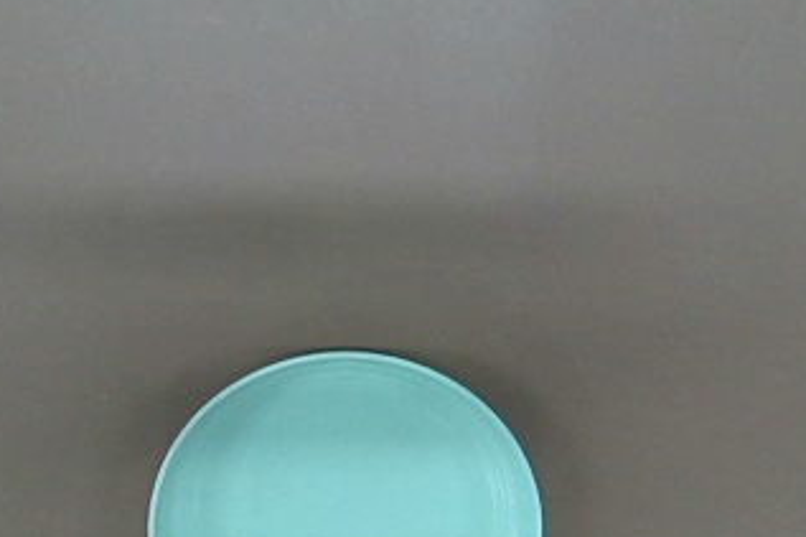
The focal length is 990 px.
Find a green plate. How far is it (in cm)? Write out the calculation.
Position in the image: (344, 507)
Edge pixels: (151, 530), (540, 530)
Apparent span = 540 − 151 = 389 px
True span ≈ 19.6 cm
Distance = focal length × true span / apparent span = 990 × 19.6 / 389 = 49.9 cm
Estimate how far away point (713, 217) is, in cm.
48.3
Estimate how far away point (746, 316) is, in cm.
49.6
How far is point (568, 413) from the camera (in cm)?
50.7
